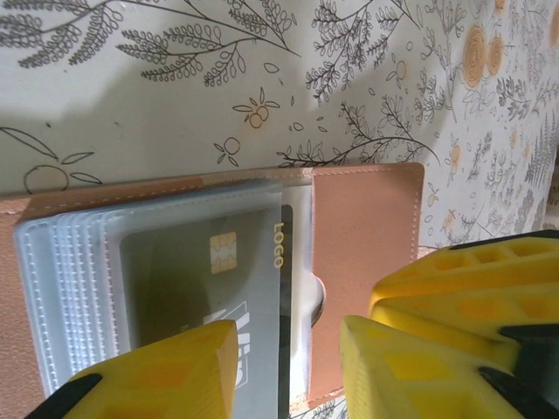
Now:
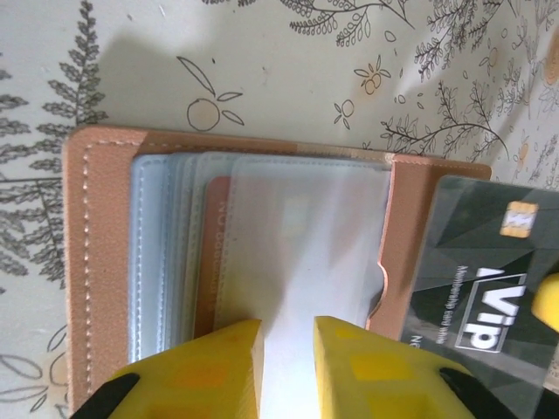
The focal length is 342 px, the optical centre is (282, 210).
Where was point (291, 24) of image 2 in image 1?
[143, 74]
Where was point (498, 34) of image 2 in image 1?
[402, 48]
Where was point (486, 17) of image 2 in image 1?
[384, 33]
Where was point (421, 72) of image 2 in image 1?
[317, 96]
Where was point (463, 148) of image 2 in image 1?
[383, 162]
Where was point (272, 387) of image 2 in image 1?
out of view
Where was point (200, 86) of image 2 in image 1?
[37, 153]
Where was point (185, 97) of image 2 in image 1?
[18, 167]
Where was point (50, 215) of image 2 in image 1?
out of view
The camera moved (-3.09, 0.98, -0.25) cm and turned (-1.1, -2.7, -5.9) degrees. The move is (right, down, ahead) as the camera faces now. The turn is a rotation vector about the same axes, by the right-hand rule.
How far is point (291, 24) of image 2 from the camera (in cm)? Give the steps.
Same point in image 1: (143, 74)
Lens distortion: small
Without the rotation = (143, 74) rotated by (1.1, 2.7, 5.9) degrees = (175, 56)
Shift in x = 175 − 291 = -116 px
Pixels from centre = 175 − 282 = -107 px
Depth = (focal length × move right − pixels from centre × move ahead) ÷ shift = (342 × (-3.09) − (-107) × (-0.25)) ÷ (-116) = (-1056.78 − 26.75) ÷ (-116) = -1083.53 ÷ (-116) = 9.3 cm
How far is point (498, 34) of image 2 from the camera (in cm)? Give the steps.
Same point in image 1: (402, 48)
Lens distortion: small
Without the rotation = (402, 48) rotated by (1.1, 2.7, 5.9) degrees = (439, 51)
Shift in x = 439 − 498 = -59 px
Pixels from centre = 439 − 282 = 157 px
Depth = (focal length × move right − pixels from centre × move ahead) ÷ shift = (342 × (-3.09) − 157 × (-0.25)) ÷ (-59) = (-1056.78 − (-39.25)) ÷ (-59) = -1017.53 ÷ (-59) = 17.2 cm
